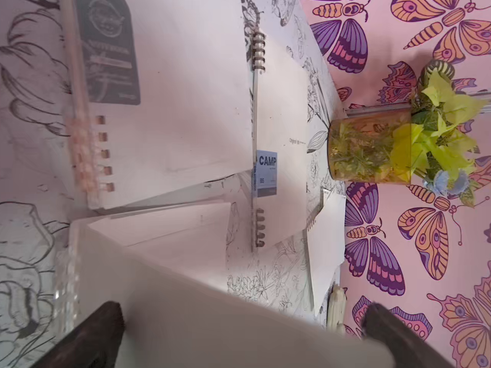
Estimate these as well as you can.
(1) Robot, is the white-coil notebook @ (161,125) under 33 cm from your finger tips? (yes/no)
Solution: yes
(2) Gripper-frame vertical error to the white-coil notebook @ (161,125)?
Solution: up: 3.1 cm
